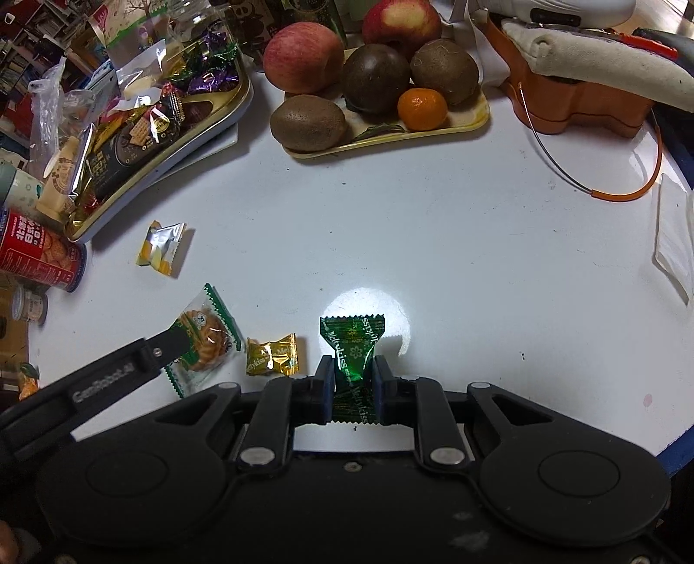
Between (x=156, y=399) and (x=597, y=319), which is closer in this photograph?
(x=597, y=319)

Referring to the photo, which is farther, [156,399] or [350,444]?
[156,399]

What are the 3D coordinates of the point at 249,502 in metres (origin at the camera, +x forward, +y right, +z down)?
(0.043, -0.018, 0.036)

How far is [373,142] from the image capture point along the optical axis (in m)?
0.247

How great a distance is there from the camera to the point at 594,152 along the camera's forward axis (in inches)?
8.42

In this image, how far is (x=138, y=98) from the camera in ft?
0.827

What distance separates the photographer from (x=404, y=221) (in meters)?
0.238

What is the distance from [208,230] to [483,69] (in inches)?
11.37

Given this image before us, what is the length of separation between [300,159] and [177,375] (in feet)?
0.716

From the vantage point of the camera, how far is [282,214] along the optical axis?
0.264 meters

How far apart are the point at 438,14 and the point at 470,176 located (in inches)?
6.67

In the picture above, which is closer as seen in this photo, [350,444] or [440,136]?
[350,444]

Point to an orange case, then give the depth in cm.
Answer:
(577, 104), 19.5 cm

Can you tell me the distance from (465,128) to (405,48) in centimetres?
9.4

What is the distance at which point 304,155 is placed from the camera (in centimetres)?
25.8

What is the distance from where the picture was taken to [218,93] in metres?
0.251

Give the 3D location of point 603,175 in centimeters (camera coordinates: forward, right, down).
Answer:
(20.8, 21.6, -9.4)

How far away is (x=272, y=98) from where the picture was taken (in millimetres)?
310
